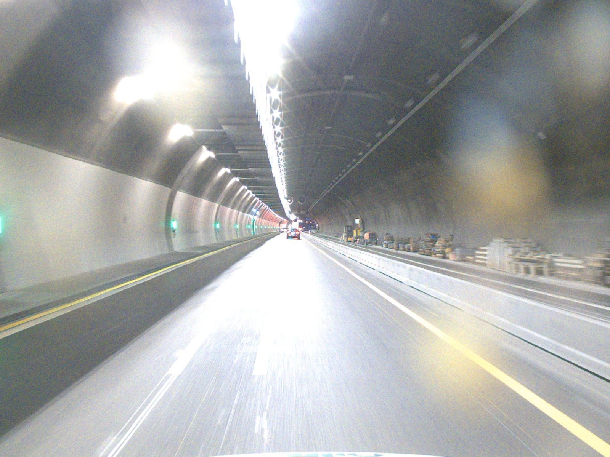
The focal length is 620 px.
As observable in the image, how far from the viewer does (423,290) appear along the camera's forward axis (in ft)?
51.3

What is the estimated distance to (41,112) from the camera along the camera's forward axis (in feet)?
43.3

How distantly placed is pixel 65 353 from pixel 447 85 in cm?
2111

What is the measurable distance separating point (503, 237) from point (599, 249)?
12.0m

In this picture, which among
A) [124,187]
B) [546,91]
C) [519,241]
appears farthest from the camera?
[519,241]

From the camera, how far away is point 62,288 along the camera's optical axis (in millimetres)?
13569

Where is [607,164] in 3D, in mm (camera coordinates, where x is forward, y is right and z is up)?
(20173, 9906, 2004)

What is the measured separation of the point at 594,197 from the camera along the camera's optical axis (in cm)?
2181

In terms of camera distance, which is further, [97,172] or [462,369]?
[97,172]

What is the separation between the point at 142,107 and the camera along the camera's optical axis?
61.2ft

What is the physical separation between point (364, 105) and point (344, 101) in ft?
4.09

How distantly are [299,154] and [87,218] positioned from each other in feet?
129

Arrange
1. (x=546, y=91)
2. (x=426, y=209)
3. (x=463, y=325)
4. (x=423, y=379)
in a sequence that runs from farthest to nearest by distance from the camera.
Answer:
(x=426, y=209)
(x=546, y=91)
(x=463, y=325)
(x=423, y=379)

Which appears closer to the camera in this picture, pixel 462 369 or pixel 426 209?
pixel 462 369

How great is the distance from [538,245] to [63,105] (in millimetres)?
19641

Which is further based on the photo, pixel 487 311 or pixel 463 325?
pixel 487 311

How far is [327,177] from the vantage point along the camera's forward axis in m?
79.2

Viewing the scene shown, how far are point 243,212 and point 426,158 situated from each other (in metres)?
41.4

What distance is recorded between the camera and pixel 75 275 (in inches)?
651

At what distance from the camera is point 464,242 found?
38104 mm

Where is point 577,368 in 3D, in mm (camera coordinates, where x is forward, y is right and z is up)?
(7013, 3094, -1515)

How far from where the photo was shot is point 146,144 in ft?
72.0

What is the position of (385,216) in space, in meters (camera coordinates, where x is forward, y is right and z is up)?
(68.31, 8.93, 1.32)
